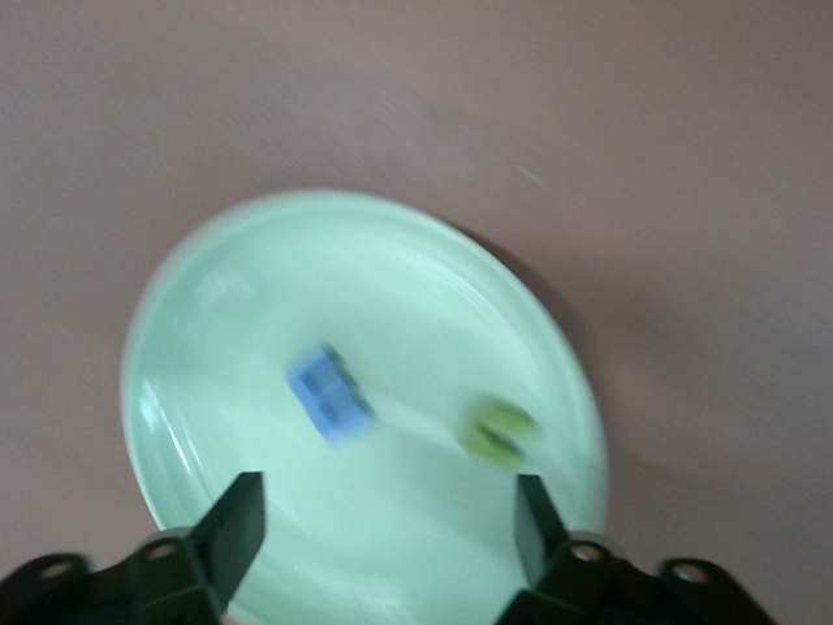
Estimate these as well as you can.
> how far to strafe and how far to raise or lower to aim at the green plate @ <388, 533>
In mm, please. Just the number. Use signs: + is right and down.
-4, 39
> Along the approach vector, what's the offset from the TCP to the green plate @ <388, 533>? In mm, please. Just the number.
58
